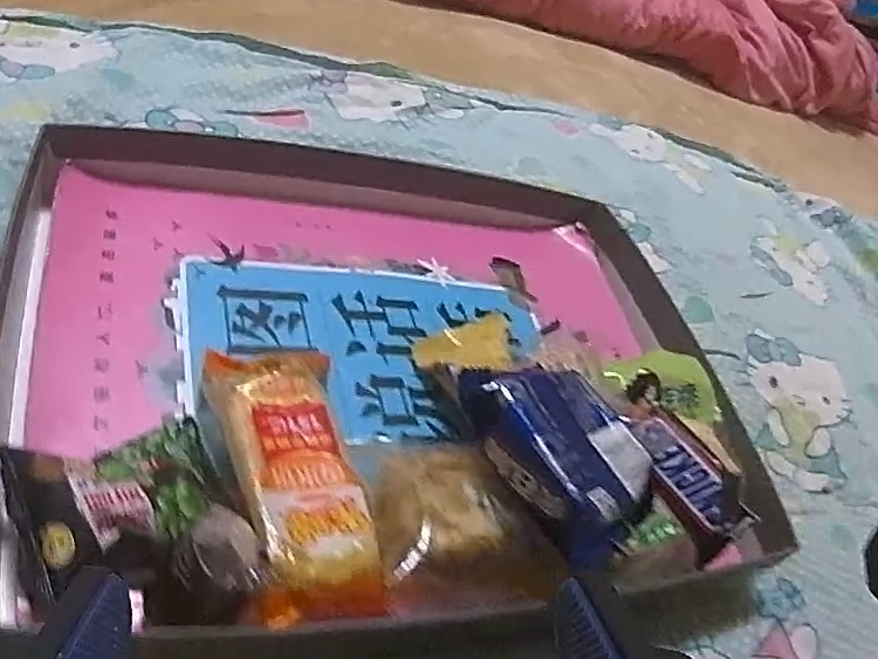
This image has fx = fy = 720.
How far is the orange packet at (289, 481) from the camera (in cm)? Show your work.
Real size ≈ 3.5 cm
Endpoints: (244, 493), (351, 466)
Apparent size = √((351 − 244)² + (493 − 466)²) = 110 px
Depth = focal length × real size / apparent size = 720 × 3.5 / 110 = 22.9 cm
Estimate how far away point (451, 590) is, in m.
0.206
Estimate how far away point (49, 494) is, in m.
0.185
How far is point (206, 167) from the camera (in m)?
0.323
